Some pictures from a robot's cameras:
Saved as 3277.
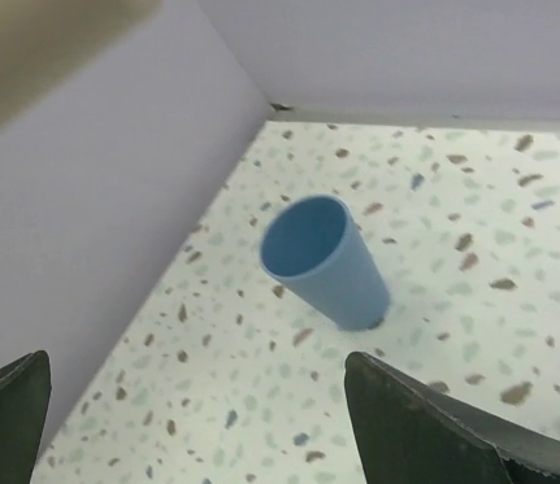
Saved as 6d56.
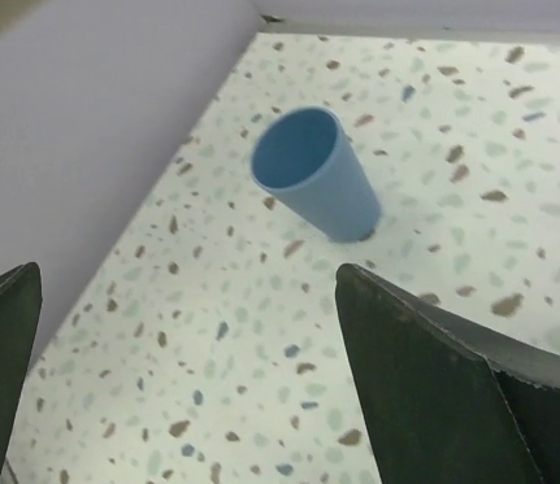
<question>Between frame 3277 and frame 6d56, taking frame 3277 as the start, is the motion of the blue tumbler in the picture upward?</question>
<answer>Yes.</answer>
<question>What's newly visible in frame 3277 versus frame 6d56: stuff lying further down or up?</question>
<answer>Up.</answer>
